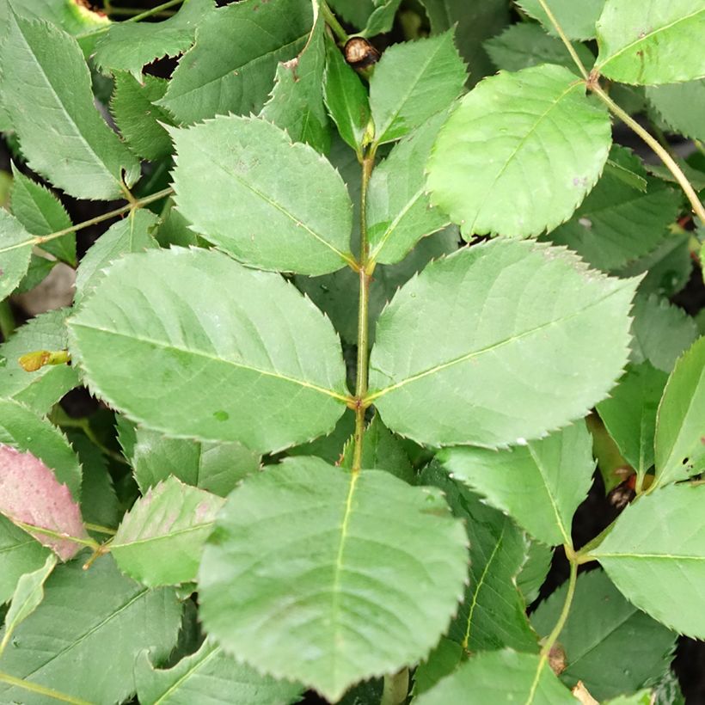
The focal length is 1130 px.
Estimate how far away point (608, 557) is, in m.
0.18
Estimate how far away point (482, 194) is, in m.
0.17
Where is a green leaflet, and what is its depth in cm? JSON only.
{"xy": [210, 351], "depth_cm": 17.1}
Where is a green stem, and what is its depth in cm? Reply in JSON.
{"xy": [363, 315], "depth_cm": 18.8}
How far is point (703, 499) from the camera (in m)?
0.18
